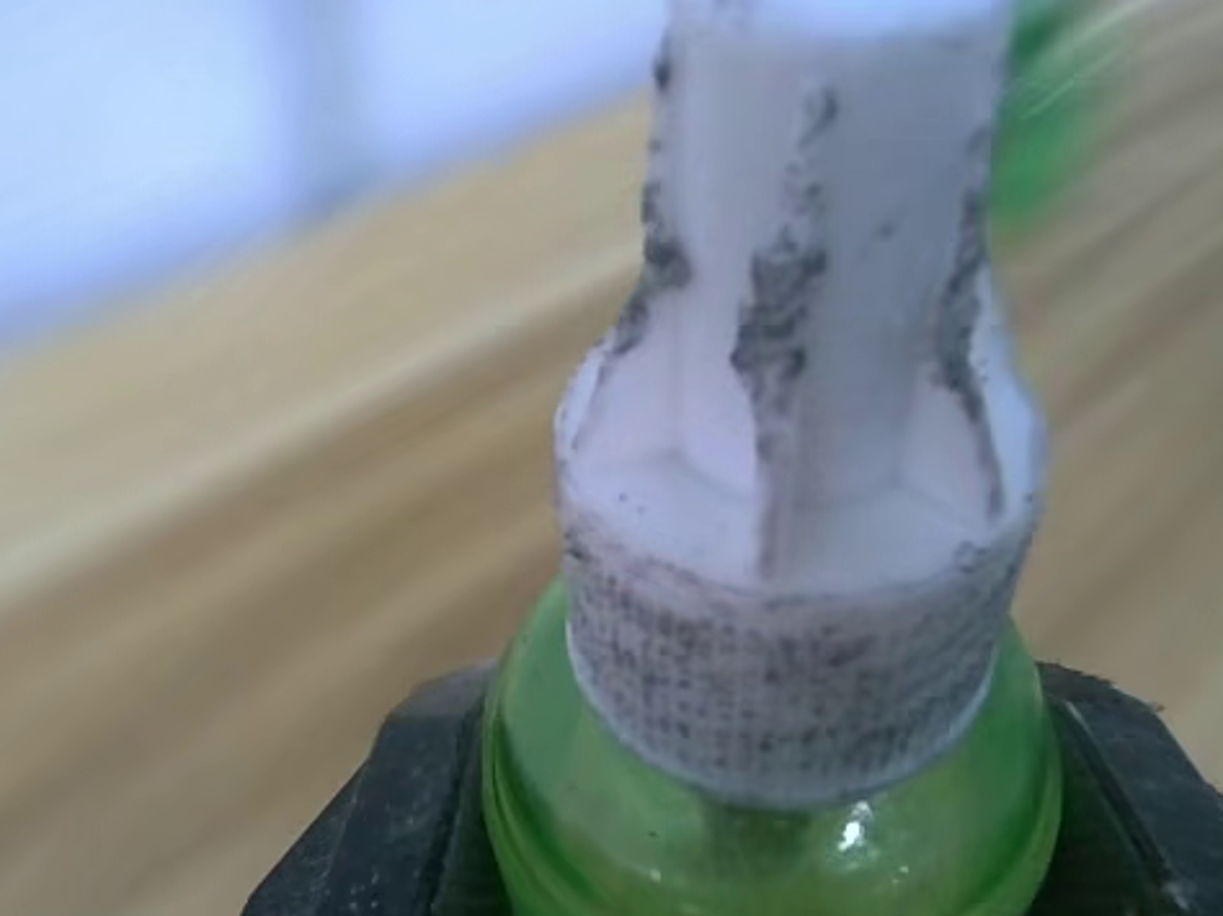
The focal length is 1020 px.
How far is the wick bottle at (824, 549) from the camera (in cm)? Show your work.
Real span ≈ 2.5 cm
Edge pixels: (563, 549), (1025, 549)
Apparent span = 1025 − 563 = 462 px
Distance from the camera = focal length × real span ÷ apparent span = 1020 × 2.5 ÷ 462 = 5.5 cm
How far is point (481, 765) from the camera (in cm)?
7.3
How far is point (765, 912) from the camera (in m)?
0.062
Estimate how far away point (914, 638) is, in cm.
5.4
